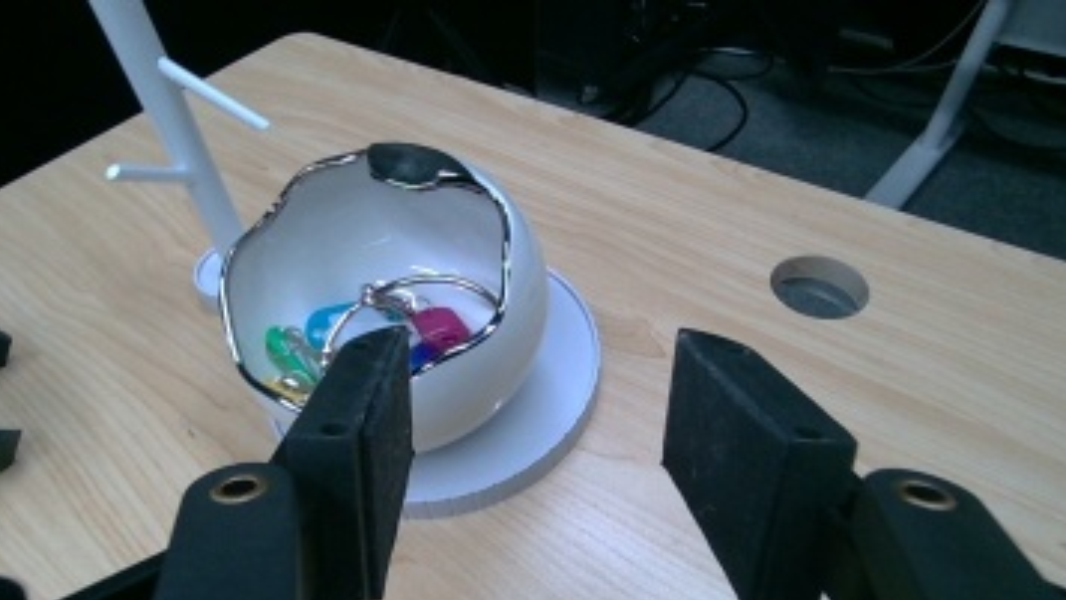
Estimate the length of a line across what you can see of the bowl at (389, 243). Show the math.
Real size ≈ 13.8 cm
Edges: (225, 265), (543, 320)
Size in pixels = √((543 − 225)² + (320 − 265)²) = 323 px
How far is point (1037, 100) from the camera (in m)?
1.51
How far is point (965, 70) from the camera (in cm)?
127.9
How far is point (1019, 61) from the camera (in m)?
1.54
